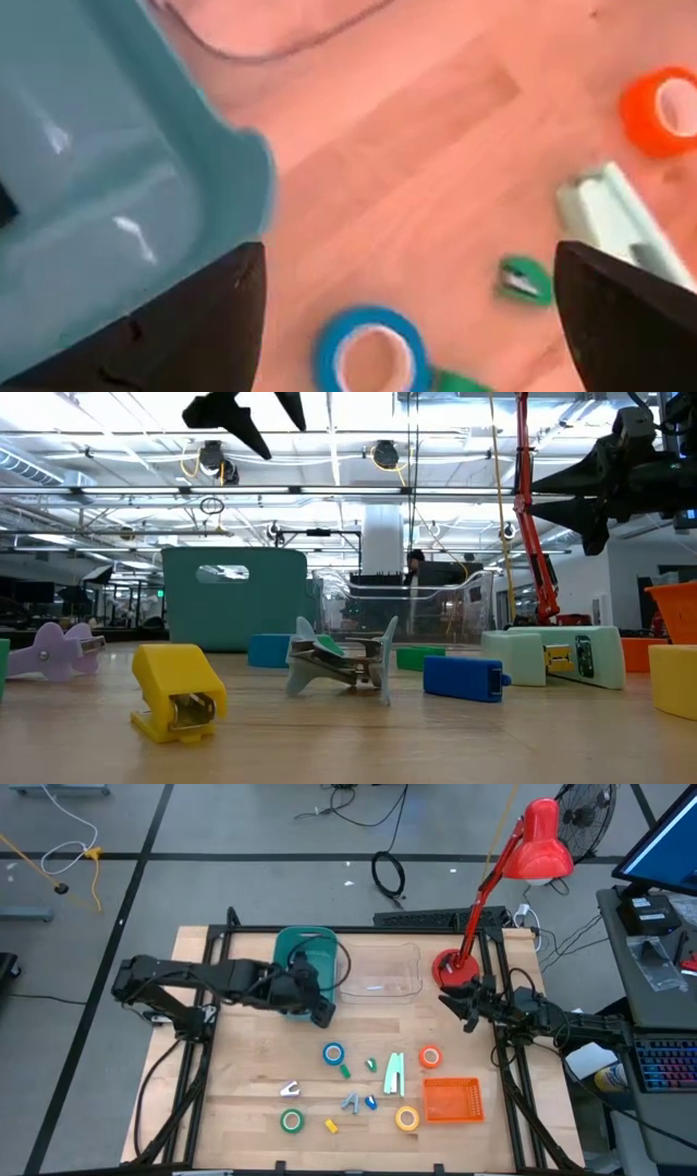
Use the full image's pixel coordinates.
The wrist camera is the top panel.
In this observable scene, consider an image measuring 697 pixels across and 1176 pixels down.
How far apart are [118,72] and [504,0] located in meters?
0.259

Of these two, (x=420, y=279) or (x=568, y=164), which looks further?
(x=568, y=164)

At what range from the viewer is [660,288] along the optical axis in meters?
0.084

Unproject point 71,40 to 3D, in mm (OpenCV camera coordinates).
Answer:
(-152, -85, 317)

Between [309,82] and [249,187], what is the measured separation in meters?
0.128

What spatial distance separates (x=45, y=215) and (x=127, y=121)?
0.209ft

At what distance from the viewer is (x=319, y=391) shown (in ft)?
1.088

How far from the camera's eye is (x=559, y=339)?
0.376 m

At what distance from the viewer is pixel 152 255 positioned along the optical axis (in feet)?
1.034

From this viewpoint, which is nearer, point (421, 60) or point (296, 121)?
point (296, 121)

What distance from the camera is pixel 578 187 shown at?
1.211 ft

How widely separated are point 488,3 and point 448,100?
80mm

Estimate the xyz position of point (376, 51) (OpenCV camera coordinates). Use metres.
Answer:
(0.018, -0.093, 0.370)

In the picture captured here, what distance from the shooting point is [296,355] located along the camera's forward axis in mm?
331

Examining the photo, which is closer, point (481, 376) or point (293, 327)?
point (293, 327)

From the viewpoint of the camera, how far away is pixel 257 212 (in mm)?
224

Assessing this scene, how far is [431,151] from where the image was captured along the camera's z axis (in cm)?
37.0

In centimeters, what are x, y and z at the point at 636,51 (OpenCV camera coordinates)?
(21.4, -10.7, 42.4)

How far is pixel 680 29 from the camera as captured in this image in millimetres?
438

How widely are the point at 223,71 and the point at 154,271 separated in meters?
0.120

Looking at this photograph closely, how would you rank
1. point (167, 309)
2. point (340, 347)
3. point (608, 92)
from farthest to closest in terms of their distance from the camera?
1. point (608, 92)
2. point (340, 347)
3. point (167, 309)

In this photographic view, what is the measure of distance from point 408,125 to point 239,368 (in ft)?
0.958

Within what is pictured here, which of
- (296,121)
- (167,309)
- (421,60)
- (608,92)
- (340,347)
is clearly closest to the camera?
(167,309)
